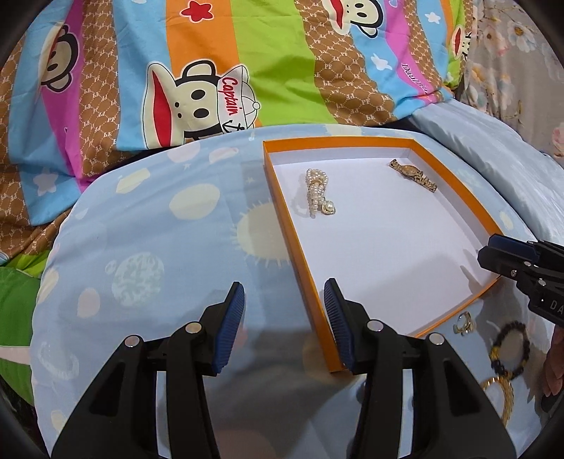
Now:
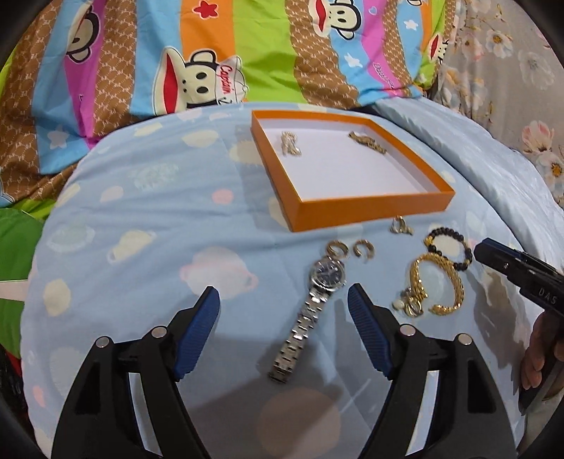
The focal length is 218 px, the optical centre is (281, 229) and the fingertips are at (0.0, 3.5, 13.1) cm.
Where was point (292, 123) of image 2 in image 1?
[319, 154]
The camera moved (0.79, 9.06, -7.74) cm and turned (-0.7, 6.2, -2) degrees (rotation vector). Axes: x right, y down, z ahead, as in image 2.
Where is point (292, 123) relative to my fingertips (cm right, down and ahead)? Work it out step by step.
Same point in image 1: (319, 154)
Lens distortion: too large to triangulate
Depth by eye ≈ 30.2 cm
Right of the camera ≈ 1.6 cm
Down from the camera ≈ -16.0 cm
From the fingertips = (right, down, depth) − fingertips = (1.6, -16.0, 30.2) − (0.0, 3.5, 13.1) = (1.6, -19.5, 17.1) cm
Between the fingers? no
